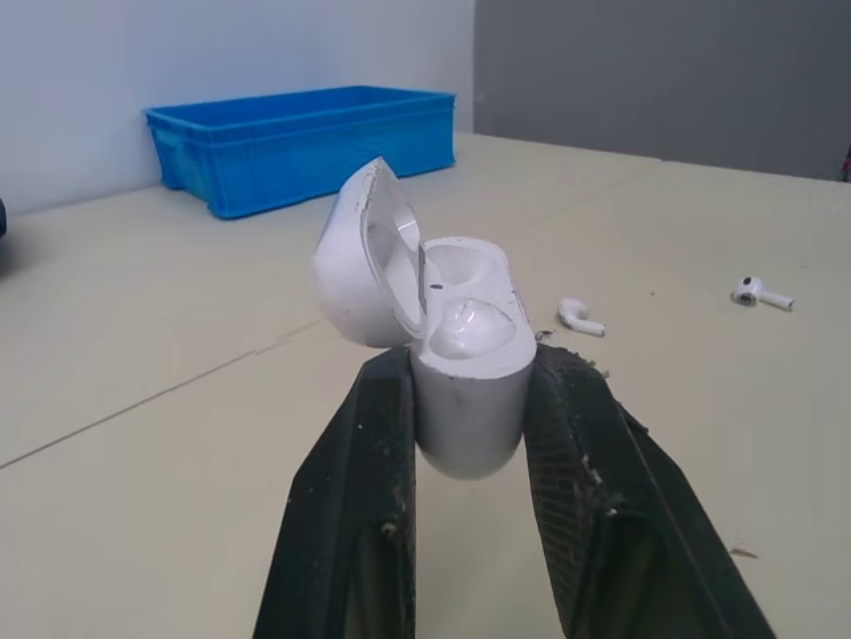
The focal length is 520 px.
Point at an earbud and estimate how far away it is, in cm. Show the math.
Position in the image: (572, 309)
Edges: (561, 300), (597, 335)
Apparent size = √((597 - 561)² + (335 - 300)²) = 50 px
Actual size ≈ 2.8 cm
Distance from the camera = focal length · actual size / apparent size = 520 · 2.8 / 50 = 29.1 cm
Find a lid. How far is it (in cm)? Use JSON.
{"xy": [367, 258], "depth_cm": 8.0}
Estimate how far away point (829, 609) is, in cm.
14.6
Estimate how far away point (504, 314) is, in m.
0.089
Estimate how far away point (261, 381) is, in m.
0.257
